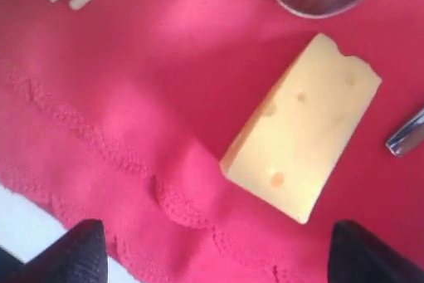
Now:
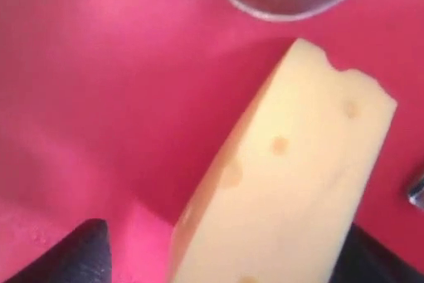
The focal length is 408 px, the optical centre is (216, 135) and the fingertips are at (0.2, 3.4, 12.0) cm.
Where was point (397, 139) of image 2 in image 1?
[380, 104]
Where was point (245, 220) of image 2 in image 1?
[277, 137]
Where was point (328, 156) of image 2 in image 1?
[332, 107]
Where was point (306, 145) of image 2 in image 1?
[318, 99]
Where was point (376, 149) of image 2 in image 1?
[364, 107]
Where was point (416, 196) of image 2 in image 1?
[391, 145]
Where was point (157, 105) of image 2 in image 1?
[219, 72]
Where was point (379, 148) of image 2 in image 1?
[367, 107]
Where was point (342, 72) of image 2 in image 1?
[346, 57]
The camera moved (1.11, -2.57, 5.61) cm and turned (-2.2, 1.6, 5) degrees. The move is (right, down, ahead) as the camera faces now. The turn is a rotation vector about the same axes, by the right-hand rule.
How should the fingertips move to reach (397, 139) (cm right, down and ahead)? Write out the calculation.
Same point in image 1: (380, 104)
Lens distortion: small
Without the rotation = (380, 104) rotated by (2.2, -1.6, -5) degrees = (364, 75)
Shift in y = 75 − 139 = -64 px
Pixels from centre = 75 − 135 = -60 px
Depth = (focal length × move down − pixels from centre × move ahead) / shift = (408 × (-2.57) − (-60) × 5.61) / (-64) = (-1048.56 − (-336.6)) / (-64) = -711.96 / (-64) = 11.1 cm
Right of the camera = (x − centre x) × depth / focal length = (397 − 216) × 11.1 / 408 = 4.9 cm
Down from the camera = (y − centre y) × depth / focal length = (139 − 135) × 11.1 / 408 = 0.1 cm
Offset = (right, down, depth) − fingertips = (4.9, 0.1, 11.1) − (0.2, 3.4, 12.0) = (4.7, -3.3, -0.9) cm
Between the fingers? no
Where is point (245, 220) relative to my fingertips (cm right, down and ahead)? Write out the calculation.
Same point in image 1: (277, 137)
Lens distortion: small
Without the rotation = (277, 137) rotated by (2.2, -1.6, -5) degrees = (265, 117)
Shift in y = 117 − 220 = -103 px
Pixels from centre = 117 − 135 = -18 px
Depth = (focal length × move down − pixels from centre × move ahead) / shift = (408 × (-2.57) − (-18) × 5.61) / (-103) = (-1048.56 − (-100.98)) / (-103) = -947.58 / (-103) = 9.2 cm
Right of the camera = (x − centre x) × depth / focal length = (245 − 216) × 9.2 / 408 = 0.7 cm
Down from the camera = (y − centre y) × depth / focal length = (220 − 135) × 9.2 / 408 = 1.9 cm
Offset = (right, down, depth) − fingertips = (0.7, 1.9, 9.2) − (0.2, 3.4, 12.0) = (0.5, -1.5, -2.8) cm
Between the fingers? no
